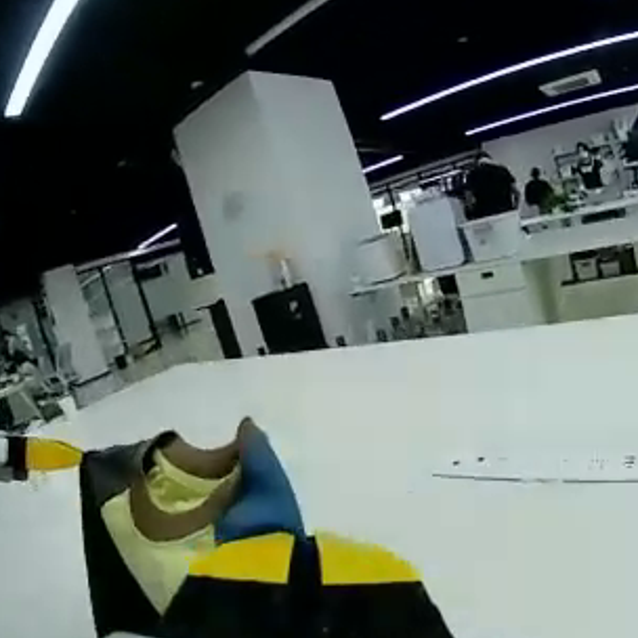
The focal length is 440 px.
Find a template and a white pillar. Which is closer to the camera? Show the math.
Template: pixel (546, 466), depth: about 44.5 cm
White pillar: pixel (284, 208), depth: about 300.1 cm
Compare the depths: 44.5 < 300.1
Closer to the camera: template
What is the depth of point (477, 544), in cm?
37.2
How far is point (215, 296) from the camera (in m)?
3.87
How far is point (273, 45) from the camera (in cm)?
277.7
